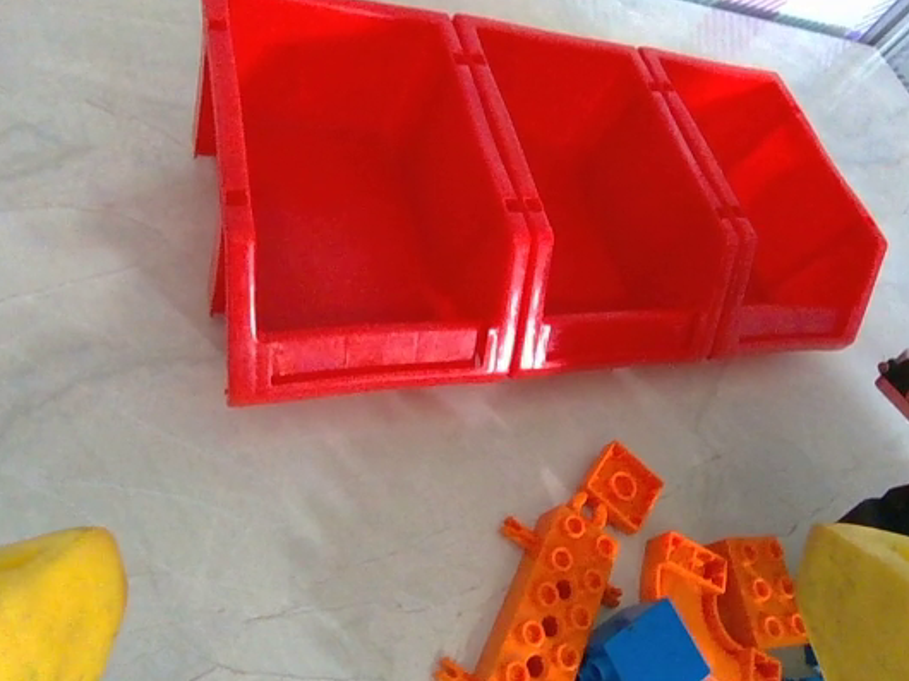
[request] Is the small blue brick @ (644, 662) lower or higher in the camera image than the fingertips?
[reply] Lower.
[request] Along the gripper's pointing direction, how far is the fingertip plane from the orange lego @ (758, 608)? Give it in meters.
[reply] 0.140 m.
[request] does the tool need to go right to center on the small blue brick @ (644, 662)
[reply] Yep.
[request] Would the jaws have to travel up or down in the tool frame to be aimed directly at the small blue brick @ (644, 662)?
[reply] Down.
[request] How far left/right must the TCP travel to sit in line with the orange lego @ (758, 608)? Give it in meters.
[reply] Right: 0.136 m.
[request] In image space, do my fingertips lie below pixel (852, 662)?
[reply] Nope.
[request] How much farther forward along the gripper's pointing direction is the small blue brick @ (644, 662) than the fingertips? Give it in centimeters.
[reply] 10.0 cm.
